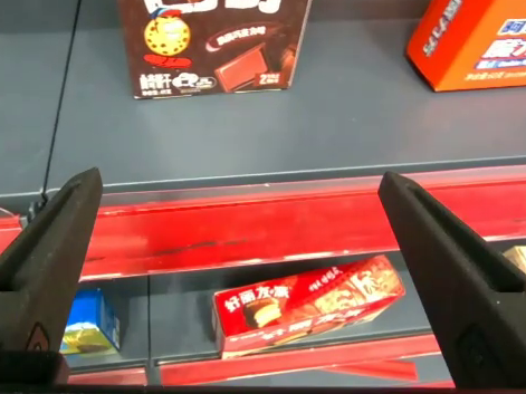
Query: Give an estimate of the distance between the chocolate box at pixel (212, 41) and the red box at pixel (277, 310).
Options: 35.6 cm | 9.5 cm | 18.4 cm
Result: 35.6 cm
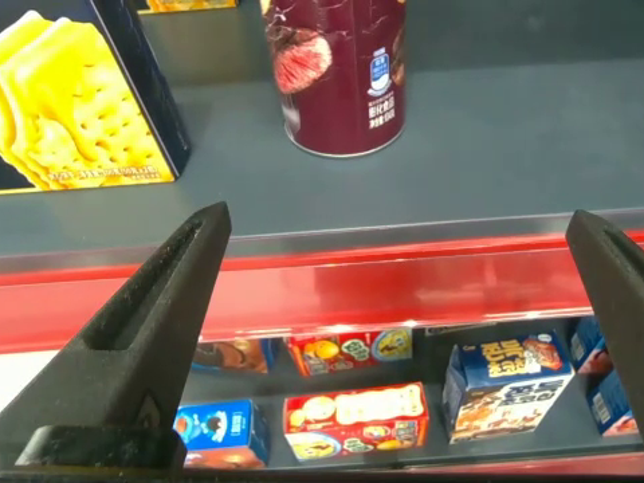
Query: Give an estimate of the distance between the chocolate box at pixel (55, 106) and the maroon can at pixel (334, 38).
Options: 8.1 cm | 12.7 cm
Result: 12.7 cm
